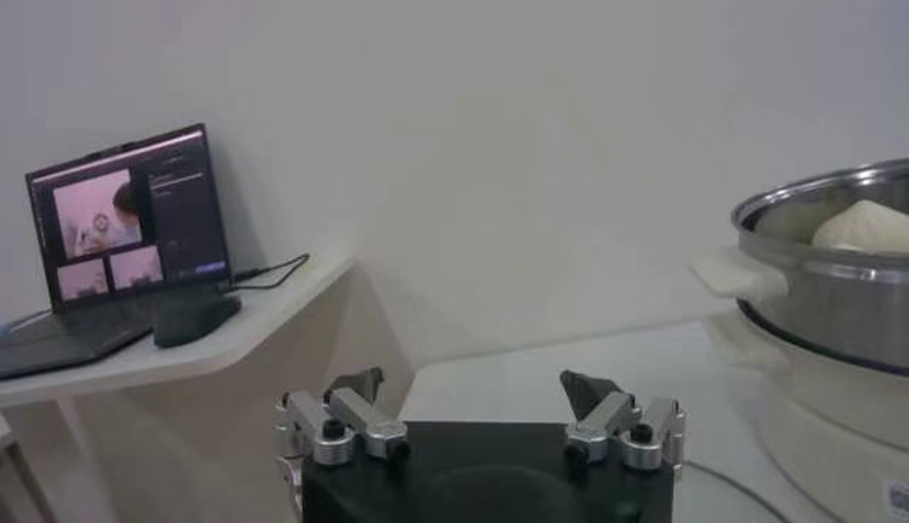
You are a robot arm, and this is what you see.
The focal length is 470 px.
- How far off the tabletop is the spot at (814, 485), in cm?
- Its height is 2.6 centimeters.
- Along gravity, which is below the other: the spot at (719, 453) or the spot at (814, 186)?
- It's the spot at (719, 453).
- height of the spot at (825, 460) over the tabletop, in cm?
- It's 5.3 centimeters up.
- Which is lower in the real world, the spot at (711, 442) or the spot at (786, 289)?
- The spot at (711, 442) is lower.
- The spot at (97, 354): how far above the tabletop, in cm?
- Its height is 22.4 centimeters.
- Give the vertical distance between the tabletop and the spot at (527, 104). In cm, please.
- Its height is 35.4 centimeters.
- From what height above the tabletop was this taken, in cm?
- The camera is at 34.4 centimeters.
